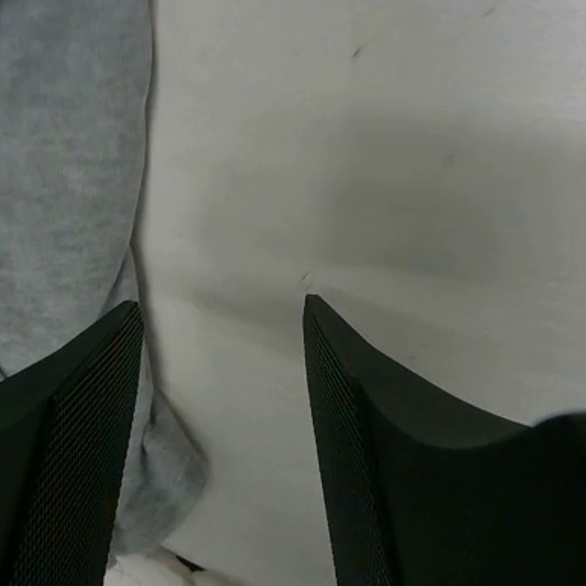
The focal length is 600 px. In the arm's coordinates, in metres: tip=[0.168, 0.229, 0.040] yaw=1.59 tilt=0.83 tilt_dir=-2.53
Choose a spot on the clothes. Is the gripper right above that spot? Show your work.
Clothes: at (28, 91)
Spot straight below the gripper: (268, 284)
Gap right in the picture ≈ -0.067 m
Gap up in the picture ≈ 0.054 m
Picture right, in the arm's axes = (cos(yaw), sin(yaw)) = (cos(1.59), sin(1.59)) = (-0.019, 1.000)
Picture up, in the arm's axes = (-sin(yaw), cos(yaw)) = (-1.000, -0.019)
Move = gap right × picture right + gap up × picture up = -0.067 × (-0.019, 1.000) + 0.054 × (-1.000, -0.019) = (-0.053, -0.068) m
Goal = tip + move = (0.168, 0.229) + (-0.053, -0.068) = (0.115, 0.161) m
Distance to move = √((-0.053)² + (-0.068)²) = 0.086 m
Lined up (within 0.02 m)? 0.086 ≥ 0.02, so no
